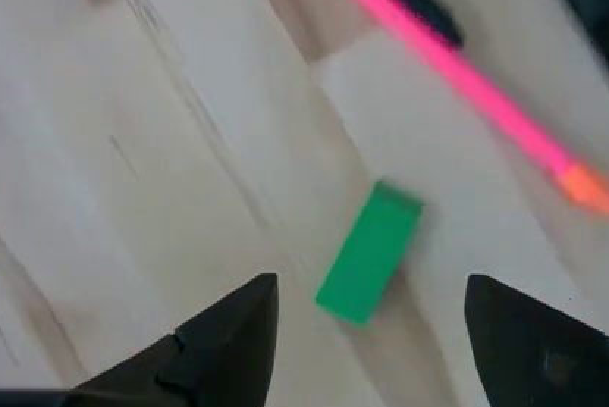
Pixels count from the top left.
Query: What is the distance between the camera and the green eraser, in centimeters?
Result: Roughly 16.9 cm.
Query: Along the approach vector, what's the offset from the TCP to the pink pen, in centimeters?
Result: 7.1 cm.
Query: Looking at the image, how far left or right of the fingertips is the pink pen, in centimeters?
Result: Something like 7.7 cm right.
